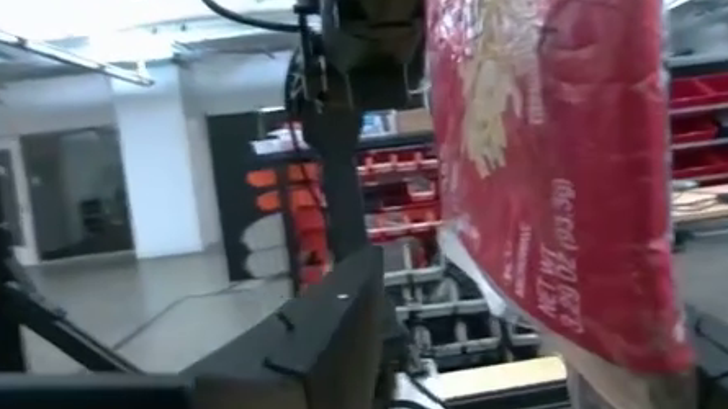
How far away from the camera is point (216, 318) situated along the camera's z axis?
3659mm

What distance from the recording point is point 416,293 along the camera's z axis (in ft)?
6.899

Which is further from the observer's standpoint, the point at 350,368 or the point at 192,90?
the point at 192,90

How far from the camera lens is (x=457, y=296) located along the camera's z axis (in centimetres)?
208.3

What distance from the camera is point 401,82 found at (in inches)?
11.86

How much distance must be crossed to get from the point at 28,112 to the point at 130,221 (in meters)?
1.253

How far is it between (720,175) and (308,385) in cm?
429.8

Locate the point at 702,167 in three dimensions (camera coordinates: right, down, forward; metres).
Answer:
(2.442, -0.260, 3.552)

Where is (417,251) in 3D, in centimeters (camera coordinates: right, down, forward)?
(22.1, 18.5, 210.7)

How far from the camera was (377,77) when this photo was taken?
301 millimetres

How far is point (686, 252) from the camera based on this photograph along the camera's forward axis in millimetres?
3627

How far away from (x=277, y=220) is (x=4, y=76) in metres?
3.620

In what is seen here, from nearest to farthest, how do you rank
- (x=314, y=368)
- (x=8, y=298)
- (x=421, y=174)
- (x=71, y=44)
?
(x=314, y=368), (x=8, y=298), (x=421, y=174), (x=71, y=44)

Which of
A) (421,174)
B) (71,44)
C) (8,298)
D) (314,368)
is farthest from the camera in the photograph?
(71,44)

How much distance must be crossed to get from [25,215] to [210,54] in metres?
2.121

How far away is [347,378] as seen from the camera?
7.6 centimetres

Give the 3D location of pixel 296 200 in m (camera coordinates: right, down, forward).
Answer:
(-0.302, -0.021, 2.493)

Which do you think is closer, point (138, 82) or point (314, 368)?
point (314, 368)

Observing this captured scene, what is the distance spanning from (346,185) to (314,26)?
0.803 feet

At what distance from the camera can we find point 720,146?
3.518 metres

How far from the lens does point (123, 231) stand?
4.839m

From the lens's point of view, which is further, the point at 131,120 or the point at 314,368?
the point at 131,120

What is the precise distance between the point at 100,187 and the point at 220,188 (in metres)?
1.065
